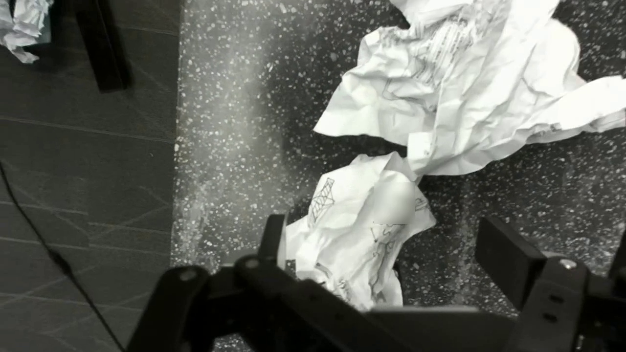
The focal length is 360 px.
larger crumpled white paper visible?
Yep.

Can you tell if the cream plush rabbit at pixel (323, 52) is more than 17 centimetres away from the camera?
This image doesn't seem to have a cream plush rabbit in it.

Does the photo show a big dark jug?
Nope.

Give a pixel on a dark speckled countertop, and its distance along the optical axis in centimetres.
(225, 122), 22 centimetres

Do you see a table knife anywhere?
Nope.

